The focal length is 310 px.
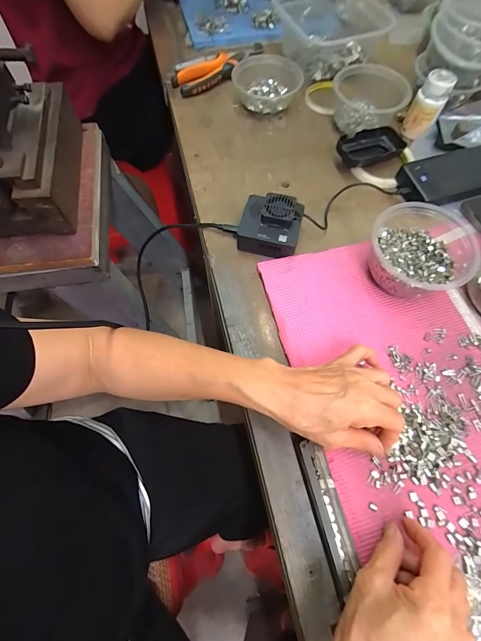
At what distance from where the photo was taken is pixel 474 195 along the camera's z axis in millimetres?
446

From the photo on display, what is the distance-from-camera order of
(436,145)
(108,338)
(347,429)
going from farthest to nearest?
(436,145) > (108,338) > (347,429)

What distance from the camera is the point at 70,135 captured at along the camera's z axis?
45.8 centimetres

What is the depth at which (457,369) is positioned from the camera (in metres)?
0.351

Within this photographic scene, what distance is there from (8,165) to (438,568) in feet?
1.957

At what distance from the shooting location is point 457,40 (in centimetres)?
46.5

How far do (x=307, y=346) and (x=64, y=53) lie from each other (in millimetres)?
910

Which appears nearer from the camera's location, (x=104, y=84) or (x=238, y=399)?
(x=238, y=399)

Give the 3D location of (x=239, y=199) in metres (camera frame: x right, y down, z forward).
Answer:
(-0.001, -0.178, 0.462)

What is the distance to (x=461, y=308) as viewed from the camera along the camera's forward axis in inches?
15.14

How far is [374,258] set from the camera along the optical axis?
14.58 inches

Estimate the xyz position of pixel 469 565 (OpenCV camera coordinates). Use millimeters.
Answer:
(202, 217, 278)

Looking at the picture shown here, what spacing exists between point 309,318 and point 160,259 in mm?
710

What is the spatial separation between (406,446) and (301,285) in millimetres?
207

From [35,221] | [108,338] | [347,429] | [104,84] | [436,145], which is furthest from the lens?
[104,84]

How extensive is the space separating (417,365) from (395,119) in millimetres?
429

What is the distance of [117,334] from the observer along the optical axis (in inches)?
12.69

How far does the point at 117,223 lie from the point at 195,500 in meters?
0.669

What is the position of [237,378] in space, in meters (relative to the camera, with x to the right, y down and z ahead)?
(-0.003, 0.053, 0.286)

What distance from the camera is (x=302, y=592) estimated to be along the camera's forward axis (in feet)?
0.920

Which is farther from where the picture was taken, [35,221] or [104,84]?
[104,84]

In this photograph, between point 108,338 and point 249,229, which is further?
point 249,229

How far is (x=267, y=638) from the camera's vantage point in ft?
2.363
